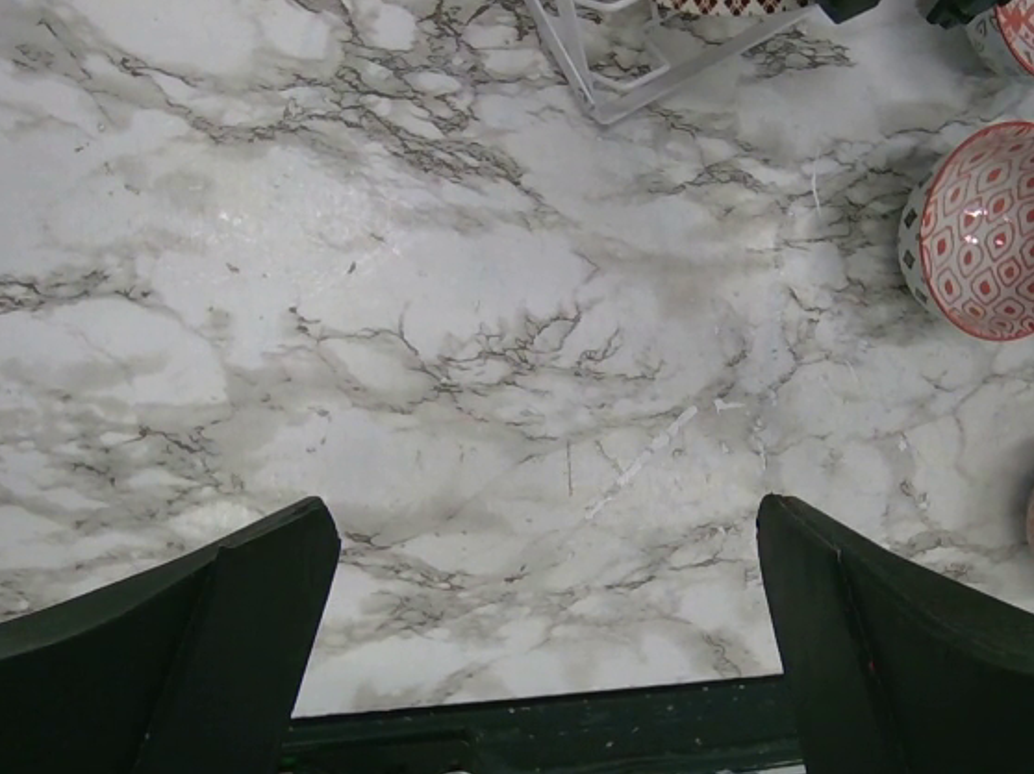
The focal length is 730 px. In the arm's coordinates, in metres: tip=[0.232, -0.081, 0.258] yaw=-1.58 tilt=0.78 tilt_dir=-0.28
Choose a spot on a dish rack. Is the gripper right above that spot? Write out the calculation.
Dish rack: at (608, 100)
Spot straight below the gripper: (445, 396)
Gap right in the picture ≈ 0.090 m
Gap up in the picture ≈ 0.155 m
Picture right, in the arm's axes = (cos(yaw), sin(yaw)) = (cos(-1.58), sin(-1.58)) = (-0.009, -1.000)
Picture up, in the arm's axes = (-sin(yaw), cos(yaw)) = (1.000, -0.009)
Move = gap right × picture right + gap up × picture up = 0.090 × (-0.009, -1.000) + 0.155 × (1.000, -0.009) = (0.154, -0.091) m
New position = tip + move = (0.232, -0.081) + (0.154, -0.091) = (0.386, -0.172) m
Distance to move = √(0.154² + (-0.091)²) = 0.179 m
Lined up (within 0.02 m)? 0.179 ≥ 0.02, so no
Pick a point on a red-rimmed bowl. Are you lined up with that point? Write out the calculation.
Red-rimmed bowl: at (1001, 226)
Spot straight below the gripper: (445, 396)
Gap right in the picture ≈ 0.336 m
Gap up in the picture ≈ 0.095 m
Picture right, in the arm's axes = (cos(yaw), sin(yaw)) = (cos(-1.58), sin(-1.58)) = (-0.009, -1.000)
Picture up, in the arm's axes = (-sin(yaw), cos(yaw)) = (1.000, -0.009)
Move = gap right × picture right + gap up × picture up = 0.336 × (-0.009, -1.000) + 0.095 × (1.000, -0.009) = (0.092, -0.337) m
New position = tip + move = (0.232, -0.081) + (0.092, -0.337) = (0.324, -0.418) m
Distance to move = √(0.092² + (-0.337)²) = 0.349 m
Lined up (within 0.02 m)? 0.349 ≥ 0.02, so no
